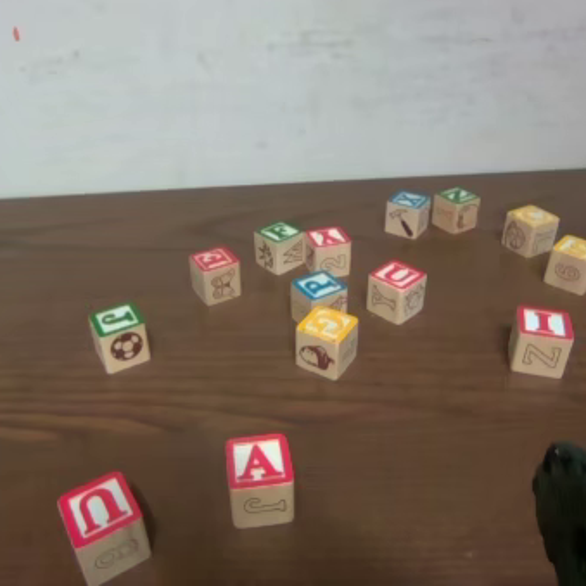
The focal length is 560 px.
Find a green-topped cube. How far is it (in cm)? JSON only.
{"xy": [116, 334], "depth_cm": 35.6}
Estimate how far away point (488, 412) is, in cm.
32.4
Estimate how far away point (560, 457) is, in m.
0.087
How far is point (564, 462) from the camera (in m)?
0.086
